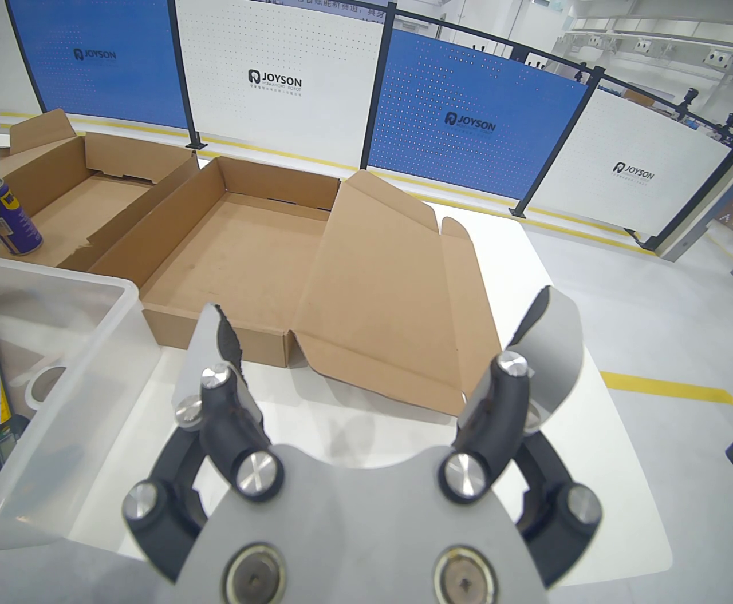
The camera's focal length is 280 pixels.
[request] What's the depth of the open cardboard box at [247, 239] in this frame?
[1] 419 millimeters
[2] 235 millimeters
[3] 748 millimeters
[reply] 1
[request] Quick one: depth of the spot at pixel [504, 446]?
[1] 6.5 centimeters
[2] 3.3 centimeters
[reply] 1
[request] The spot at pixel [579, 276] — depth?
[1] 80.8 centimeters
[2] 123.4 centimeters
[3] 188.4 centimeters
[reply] 3
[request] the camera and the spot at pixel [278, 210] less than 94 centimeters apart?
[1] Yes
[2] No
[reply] 1
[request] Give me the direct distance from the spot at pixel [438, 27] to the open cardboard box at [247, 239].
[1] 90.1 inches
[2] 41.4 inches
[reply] 1
